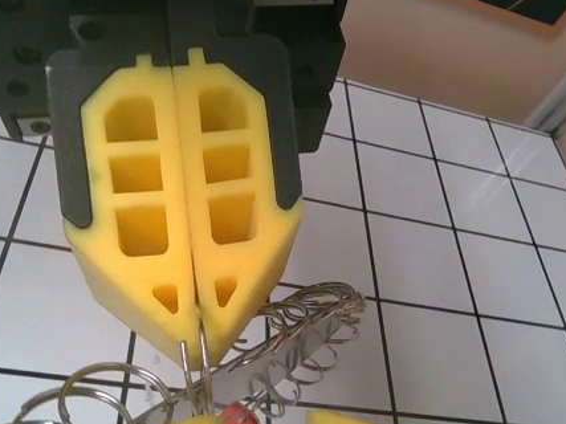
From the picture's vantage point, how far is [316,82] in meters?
0.161

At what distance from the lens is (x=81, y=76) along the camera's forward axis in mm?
109

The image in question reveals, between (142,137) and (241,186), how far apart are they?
1.02 inches

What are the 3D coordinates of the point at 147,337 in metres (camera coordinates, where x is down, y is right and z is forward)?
(0.027, -0.030, 0.112)

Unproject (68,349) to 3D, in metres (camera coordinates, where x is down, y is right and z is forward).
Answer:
(0.092, -0.144, 0.338)

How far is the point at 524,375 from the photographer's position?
0.453 m

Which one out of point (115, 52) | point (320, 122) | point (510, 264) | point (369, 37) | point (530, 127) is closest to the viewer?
point (115, 52)

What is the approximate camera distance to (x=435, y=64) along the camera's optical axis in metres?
0.701

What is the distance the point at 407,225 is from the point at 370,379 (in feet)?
0.582

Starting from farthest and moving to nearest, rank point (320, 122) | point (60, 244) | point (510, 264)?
1. point (510, 264)
2. point (60, 244)
3. point (320, 122)

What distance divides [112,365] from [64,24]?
26.4 centimetres

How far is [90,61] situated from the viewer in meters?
0.110

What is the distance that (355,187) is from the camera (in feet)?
1.752

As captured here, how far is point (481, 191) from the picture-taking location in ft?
1.961

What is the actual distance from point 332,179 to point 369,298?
0.443 feet

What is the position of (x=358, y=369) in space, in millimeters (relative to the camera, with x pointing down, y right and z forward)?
(122, 58, 403)

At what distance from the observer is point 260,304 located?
0.384 ft

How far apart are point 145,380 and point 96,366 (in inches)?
1.35

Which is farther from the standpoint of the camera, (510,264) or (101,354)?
(510,264)

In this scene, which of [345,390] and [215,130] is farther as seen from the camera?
[345,390]

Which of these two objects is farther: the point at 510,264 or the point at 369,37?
the point at 369,37

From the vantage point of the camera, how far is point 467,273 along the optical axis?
0.509 meters

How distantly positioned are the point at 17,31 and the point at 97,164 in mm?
44
